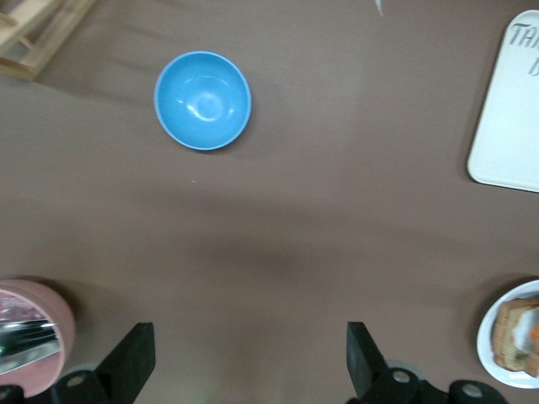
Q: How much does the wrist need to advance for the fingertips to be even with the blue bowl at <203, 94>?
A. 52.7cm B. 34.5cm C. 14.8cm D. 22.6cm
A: B. 34.5cm
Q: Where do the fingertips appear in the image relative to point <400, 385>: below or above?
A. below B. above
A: B. above
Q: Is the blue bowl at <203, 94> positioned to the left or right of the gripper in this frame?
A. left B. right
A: A. left
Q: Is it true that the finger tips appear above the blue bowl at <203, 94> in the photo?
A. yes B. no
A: B. no
